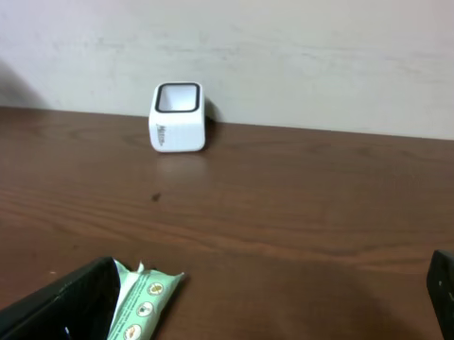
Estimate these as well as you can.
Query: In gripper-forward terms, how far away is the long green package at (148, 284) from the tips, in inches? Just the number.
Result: 4.6
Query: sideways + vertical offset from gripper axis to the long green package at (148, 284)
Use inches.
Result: left 3.9; down 4.8
